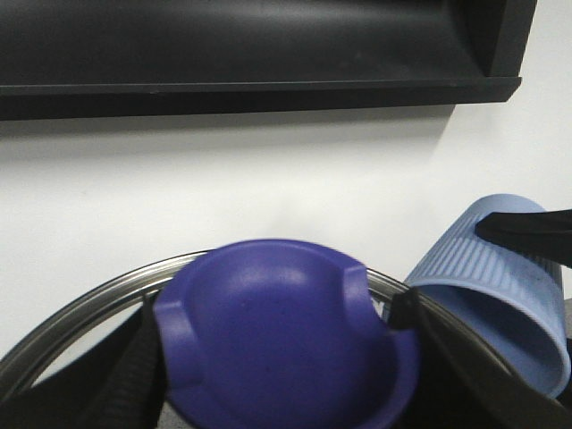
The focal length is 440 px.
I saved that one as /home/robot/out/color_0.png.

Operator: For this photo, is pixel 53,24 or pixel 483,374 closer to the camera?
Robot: Pixel 483,374
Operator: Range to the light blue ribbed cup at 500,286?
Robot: 209 mm
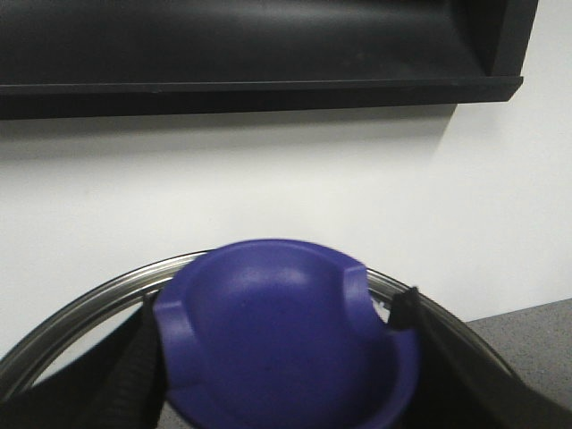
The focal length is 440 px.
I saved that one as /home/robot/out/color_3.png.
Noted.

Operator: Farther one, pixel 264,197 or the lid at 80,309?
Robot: Pixel 264,197
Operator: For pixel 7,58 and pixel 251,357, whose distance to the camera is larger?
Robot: Pixel 7,58
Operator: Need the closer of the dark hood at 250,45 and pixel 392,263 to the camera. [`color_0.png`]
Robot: The dark hood at 250,45
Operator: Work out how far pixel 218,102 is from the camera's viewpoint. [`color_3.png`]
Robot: 311 mm
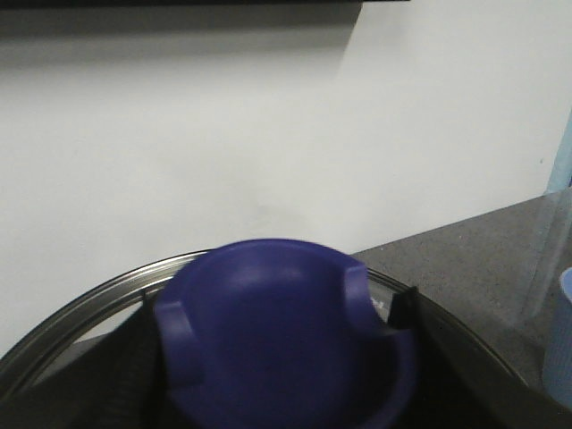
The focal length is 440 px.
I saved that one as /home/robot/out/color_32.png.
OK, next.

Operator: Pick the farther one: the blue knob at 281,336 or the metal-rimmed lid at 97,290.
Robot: The metal-rimmed lid
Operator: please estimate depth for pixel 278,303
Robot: 108 mm
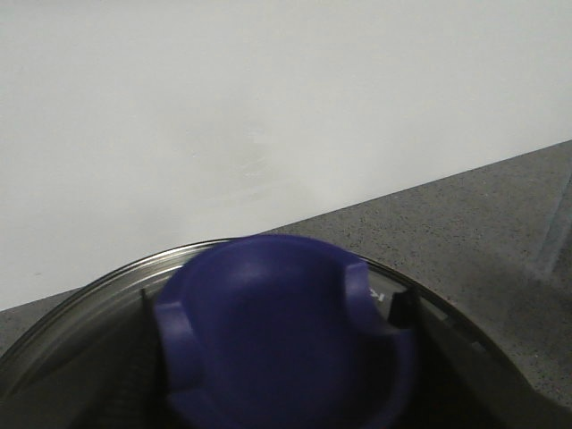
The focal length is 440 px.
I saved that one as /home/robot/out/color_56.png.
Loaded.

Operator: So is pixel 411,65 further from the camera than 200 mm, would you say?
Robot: Yes
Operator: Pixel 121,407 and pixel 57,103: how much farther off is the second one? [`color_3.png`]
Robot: 199 mm
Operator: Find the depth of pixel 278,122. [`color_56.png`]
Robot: 388 mm
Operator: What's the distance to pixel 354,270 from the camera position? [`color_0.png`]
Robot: 118 mm
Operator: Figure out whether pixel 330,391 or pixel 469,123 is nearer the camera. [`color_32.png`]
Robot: Pixel 330,391
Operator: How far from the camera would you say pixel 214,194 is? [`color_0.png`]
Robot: 406 mm
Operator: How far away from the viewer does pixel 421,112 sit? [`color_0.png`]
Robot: 443 mm
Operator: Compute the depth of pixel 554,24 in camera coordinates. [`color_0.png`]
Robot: 448 mm
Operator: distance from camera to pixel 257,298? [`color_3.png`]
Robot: 115 mm
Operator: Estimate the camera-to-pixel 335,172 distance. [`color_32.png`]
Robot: 479 mm
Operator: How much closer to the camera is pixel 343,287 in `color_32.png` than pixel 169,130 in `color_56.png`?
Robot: 237 mm
